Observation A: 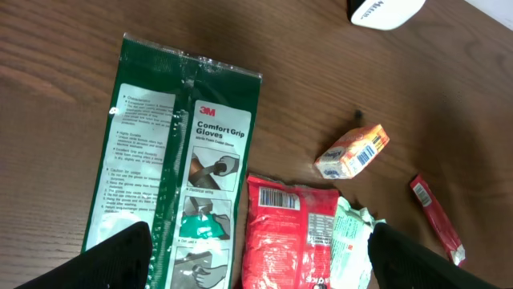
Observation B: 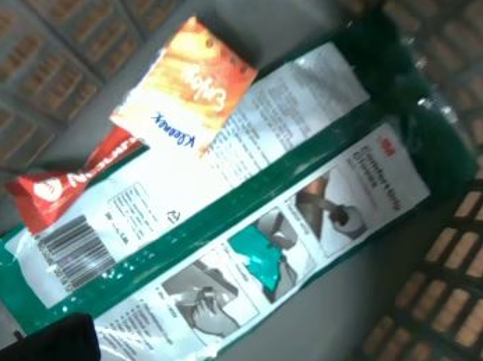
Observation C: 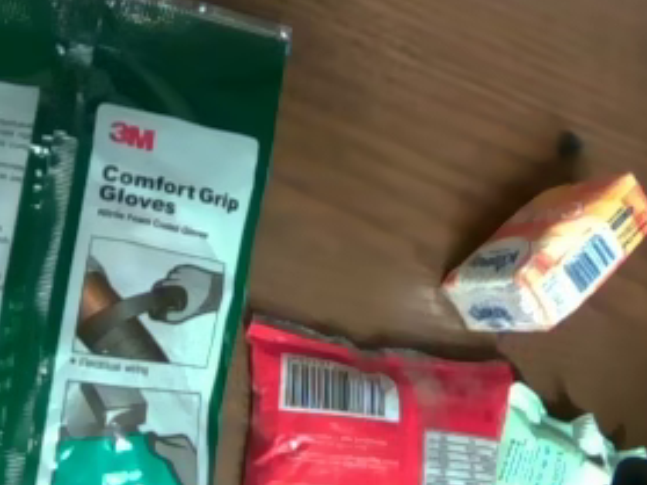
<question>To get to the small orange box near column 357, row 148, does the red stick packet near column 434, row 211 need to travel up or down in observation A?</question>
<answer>up</answer>
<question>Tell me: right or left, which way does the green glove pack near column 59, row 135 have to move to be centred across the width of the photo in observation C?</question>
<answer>right</answer>
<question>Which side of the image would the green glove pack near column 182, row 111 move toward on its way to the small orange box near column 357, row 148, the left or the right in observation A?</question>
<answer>right</answer>
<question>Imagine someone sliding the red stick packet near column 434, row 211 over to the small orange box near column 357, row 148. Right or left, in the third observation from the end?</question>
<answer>left</answer>
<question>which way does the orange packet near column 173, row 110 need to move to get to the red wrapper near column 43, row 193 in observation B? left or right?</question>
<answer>left</answer>
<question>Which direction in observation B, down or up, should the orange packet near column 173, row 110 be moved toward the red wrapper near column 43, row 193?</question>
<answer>down</answer>
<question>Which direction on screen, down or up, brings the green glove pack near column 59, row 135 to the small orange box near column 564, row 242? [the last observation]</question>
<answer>down</answer>
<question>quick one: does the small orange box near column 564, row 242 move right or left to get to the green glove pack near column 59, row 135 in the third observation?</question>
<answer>left</answer>
